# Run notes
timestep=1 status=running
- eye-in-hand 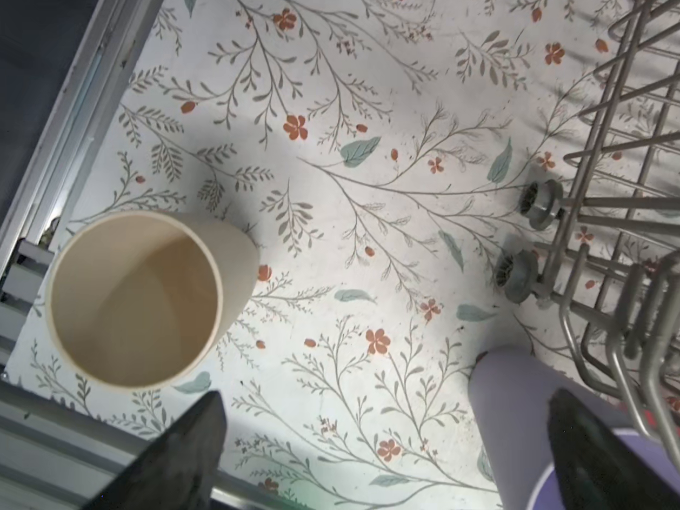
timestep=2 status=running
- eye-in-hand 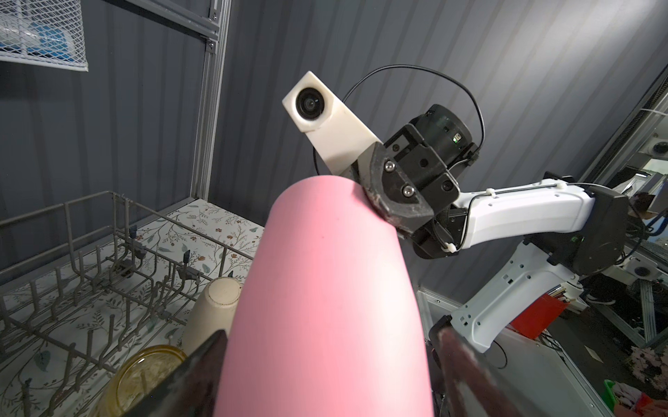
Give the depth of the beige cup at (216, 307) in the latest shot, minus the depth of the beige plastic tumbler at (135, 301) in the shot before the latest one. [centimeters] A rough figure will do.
10 centimetres.
